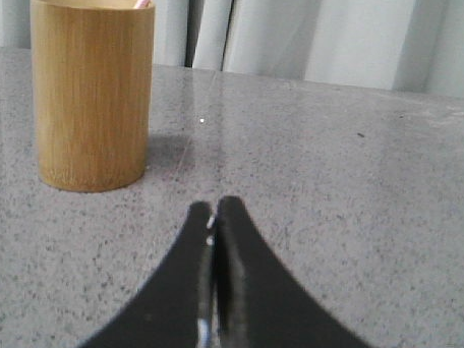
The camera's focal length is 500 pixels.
Q1. How far does the hand need to go straight ahead to be even with the bamboo cup located at [92, 41]?
A) 20.8 cm
B) 10.2 cm
A1. A) 20.8 cm

Q2. How far to the side of the end effector does the bamboo cup located at [92, 41] lie?
A) left: 8.1 cm
B) right: 8.1 cm
A2. A) left: 8.1 cm

